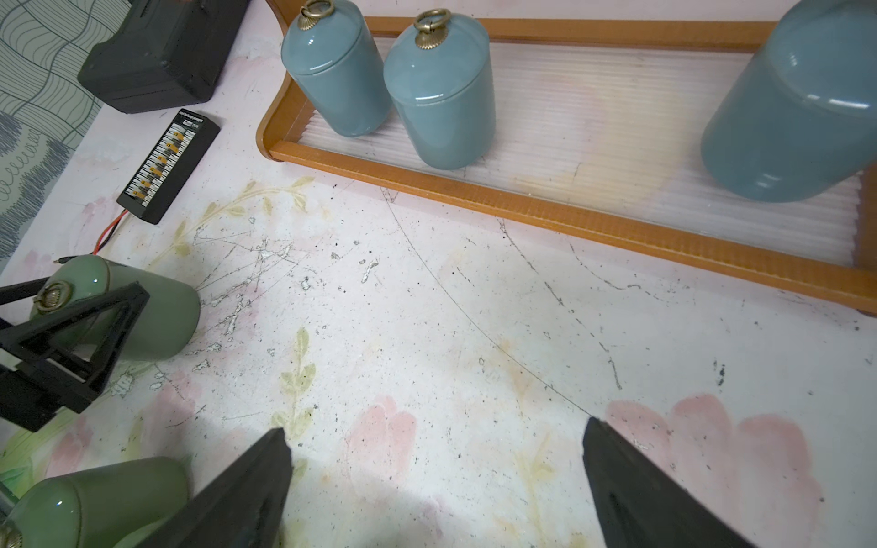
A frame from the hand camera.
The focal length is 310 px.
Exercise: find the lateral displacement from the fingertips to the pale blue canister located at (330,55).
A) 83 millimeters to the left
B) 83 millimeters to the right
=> A)
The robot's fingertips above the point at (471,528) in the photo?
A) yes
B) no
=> A)
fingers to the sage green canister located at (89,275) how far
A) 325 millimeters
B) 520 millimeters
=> A)
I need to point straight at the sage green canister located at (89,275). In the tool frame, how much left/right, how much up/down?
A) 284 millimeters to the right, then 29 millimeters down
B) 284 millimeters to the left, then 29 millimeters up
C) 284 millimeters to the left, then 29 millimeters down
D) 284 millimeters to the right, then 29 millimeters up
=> C)
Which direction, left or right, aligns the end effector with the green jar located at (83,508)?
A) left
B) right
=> A)
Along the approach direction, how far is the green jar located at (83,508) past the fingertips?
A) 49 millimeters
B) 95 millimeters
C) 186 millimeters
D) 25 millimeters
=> A)
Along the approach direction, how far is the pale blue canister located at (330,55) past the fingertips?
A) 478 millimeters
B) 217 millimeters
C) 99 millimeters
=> B)
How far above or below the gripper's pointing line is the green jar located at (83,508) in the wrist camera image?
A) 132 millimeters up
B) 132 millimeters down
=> B)
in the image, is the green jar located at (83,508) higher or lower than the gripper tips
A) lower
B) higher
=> A)
